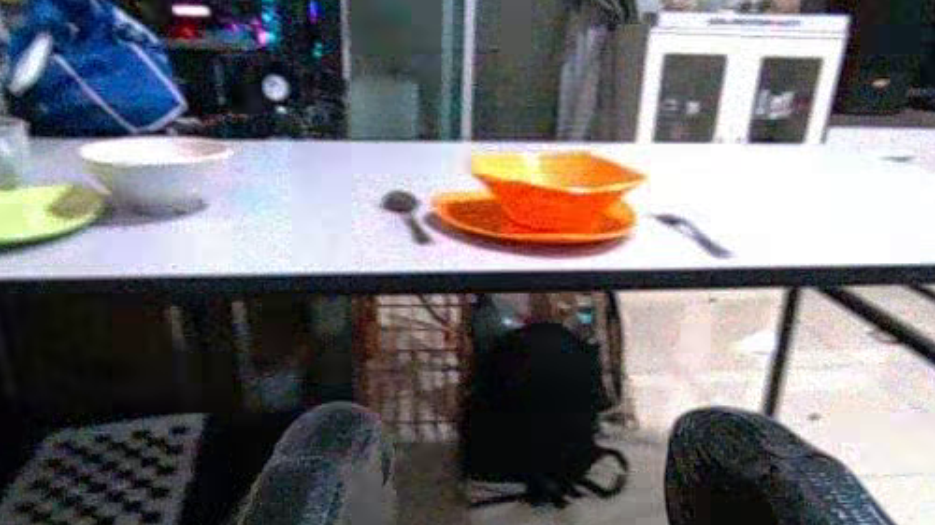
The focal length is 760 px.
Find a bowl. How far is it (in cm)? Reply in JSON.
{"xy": [154, 176], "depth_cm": 72.3}
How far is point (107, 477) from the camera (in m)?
1.090
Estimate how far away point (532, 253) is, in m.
0.690
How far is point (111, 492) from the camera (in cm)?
106.3
